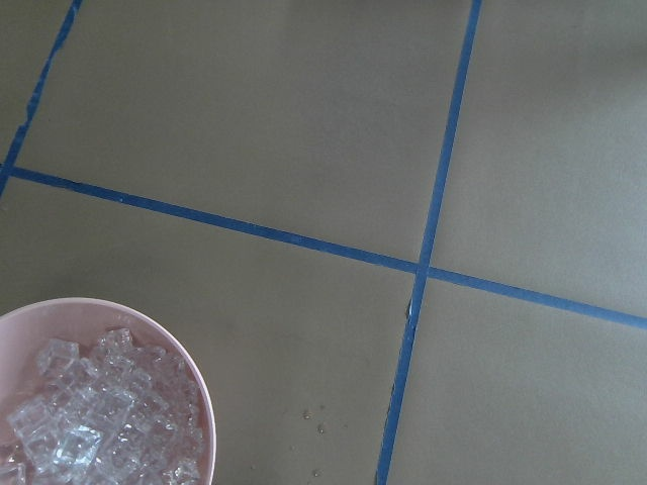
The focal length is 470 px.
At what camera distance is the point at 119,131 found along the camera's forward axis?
1.482 ft

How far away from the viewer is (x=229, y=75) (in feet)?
1.536

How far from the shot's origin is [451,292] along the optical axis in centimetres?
43.2

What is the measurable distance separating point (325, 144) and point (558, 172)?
0.232 meters

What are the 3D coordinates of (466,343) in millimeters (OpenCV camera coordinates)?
(128, 93, 423)

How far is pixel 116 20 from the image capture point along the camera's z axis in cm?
47.6

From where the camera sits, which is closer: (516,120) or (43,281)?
(43,281)

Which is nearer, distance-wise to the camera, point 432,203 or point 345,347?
point 345,347

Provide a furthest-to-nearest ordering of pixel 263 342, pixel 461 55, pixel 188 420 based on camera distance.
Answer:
pixel 461 55 → pixel 263 342 → pixel 188 420

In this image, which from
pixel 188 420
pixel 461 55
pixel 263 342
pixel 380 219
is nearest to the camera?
pixel 188 420

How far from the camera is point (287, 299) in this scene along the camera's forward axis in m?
0.425

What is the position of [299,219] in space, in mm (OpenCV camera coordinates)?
(-24, -20, 441)

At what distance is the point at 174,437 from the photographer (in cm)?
36.1

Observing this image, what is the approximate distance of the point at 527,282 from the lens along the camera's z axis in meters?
0.437

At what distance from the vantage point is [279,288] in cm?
42.7

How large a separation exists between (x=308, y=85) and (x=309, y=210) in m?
0.130

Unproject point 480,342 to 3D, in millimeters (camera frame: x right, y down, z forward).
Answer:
(141, 92, 424)

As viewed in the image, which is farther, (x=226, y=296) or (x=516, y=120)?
(x=516, y=120)

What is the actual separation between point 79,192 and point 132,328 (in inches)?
6.11

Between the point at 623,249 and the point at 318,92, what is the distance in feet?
1.090

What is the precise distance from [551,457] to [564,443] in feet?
0.057

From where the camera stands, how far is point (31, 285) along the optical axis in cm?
41.9

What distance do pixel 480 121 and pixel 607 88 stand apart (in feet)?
0.465
